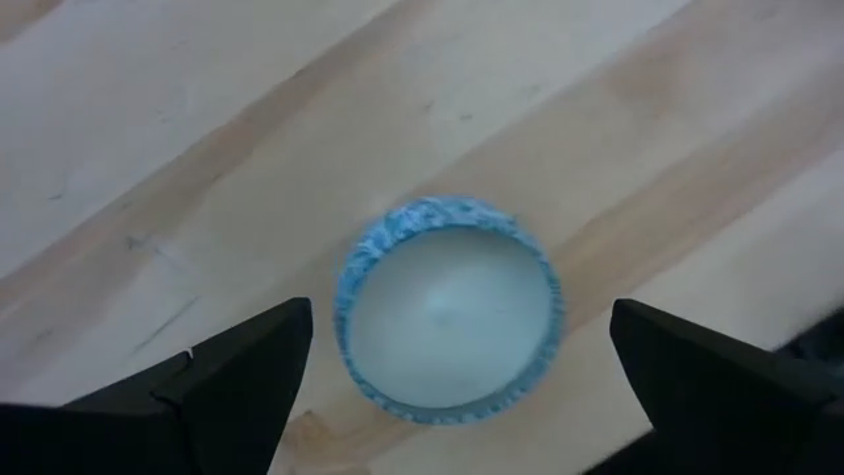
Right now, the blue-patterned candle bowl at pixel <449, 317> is 4 mm from the gripper tips.
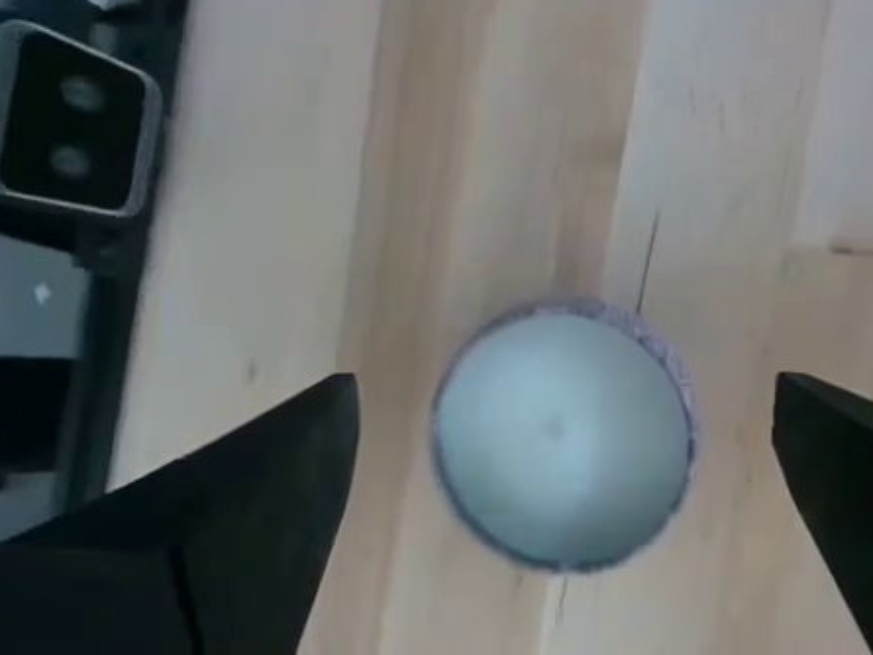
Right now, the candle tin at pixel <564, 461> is 37 mm from the gripper tips.
